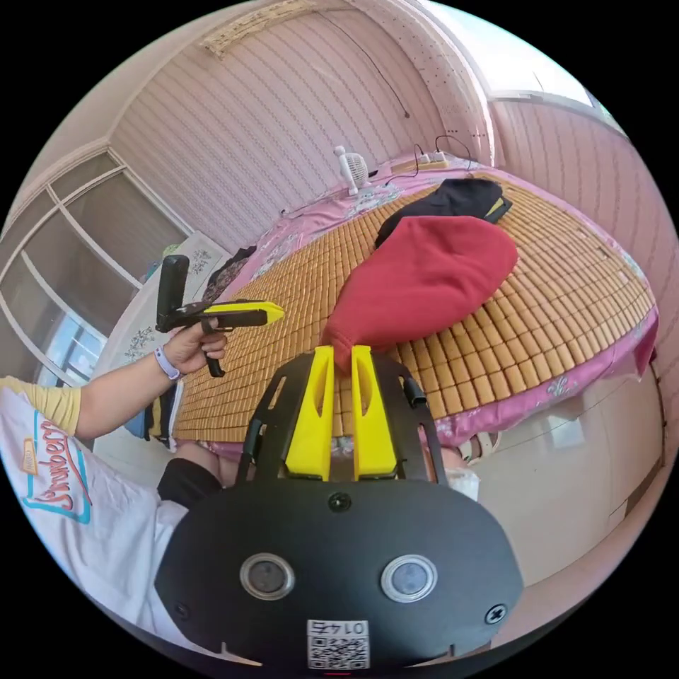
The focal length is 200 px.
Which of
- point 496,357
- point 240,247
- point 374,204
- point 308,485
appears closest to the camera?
point 308,485

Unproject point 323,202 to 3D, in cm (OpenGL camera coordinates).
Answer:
(-11.9, 95.8, -113.6)

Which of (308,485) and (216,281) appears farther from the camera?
(216,281)

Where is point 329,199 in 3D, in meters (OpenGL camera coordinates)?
(-0.074, 0.950, -1.098)

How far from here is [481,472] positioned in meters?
0.479

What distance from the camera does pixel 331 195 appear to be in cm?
115.1

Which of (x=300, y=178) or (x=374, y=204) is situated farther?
(x=300, y=178)

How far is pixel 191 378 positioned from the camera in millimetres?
769

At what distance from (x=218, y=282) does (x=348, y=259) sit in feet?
3.895

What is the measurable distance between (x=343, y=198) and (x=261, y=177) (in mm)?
931

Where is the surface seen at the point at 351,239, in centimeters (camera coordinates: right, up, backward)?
(3.4, 36.3, -62.8)

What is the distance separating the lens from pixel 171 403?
711 mm

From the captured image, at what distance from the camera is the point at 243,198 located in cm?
138.7

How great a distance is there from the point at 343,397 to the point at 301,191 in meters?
1.793

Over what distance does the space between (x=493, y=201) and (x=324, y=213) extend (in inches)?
34.65

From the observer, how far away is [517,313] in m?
0.234

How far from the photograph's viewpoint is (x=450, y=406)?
0.769 feet

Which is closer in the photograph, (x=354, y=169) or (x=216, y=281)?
(x=354, y=169)

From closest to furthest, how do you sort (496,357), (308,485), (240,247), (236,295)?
(308,485) < (496,357) < (236,295) < (240,247)

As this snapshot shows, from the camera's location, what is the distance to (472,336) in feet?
0.861

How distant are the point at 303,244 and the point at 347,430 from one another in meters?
0.845

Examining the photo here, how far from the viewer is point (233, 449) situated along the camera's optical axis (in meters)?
0.435

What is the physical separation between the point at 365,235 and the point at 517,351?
1.835 feet
